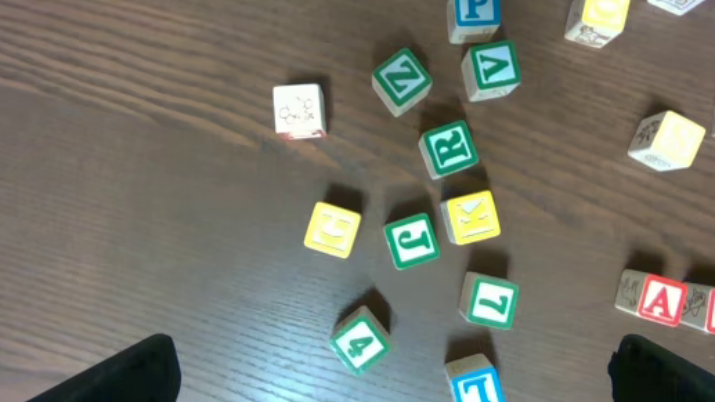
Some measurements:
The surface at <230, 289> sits 0.32 m from the camera.
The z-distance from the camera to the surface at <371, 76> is 0.32 m.
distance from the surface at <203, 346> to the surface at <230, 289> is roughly 0.04 m
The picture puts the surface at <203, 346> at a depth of 0.32 m.
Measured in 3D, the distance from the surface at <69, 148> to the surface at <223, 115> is 0.11 m.
